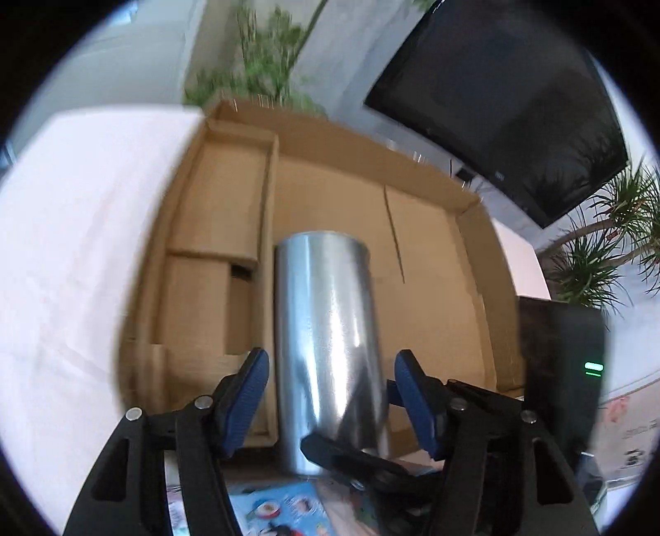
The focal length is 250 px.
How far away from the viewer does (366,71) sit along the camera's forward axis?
653 mm

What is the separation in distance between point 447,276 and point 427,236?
0.065m

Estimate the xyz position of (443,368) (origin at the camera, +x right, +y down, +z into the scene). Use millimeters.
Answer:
(132, 100, 266)

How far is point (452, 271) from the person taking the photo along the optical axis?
34.4 cm

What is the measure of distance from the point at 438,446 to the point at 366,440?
0.076 m

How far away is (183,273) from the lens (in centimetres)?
15.1

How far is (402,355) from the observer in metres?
0.106

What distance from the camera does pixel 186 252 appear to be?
0.156m

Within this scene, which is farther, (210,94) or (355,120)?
(355,120)

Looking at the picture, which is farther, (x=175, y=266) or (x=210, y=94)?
(x=210, y=94)

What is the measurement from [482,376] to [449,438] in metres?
0.296

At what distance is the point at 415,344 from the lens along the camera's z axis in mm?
262

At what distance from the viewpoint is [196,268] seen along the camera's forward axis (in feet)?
0.515

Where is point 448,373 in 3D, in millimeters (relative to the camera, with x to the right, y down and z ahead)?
(140, 108, 267)

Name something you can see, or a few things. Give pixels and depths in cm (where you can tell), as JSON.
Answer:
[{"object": "metal can", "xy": [330, 351]}, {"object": "cardboard box", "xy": [433, 264], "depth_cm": 33.0}]

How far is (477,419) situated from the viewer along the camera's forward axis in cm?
6.3

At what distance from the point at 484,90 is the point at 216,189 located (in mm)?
764

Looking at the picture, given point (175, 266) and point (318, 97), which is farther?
point (318, 97)
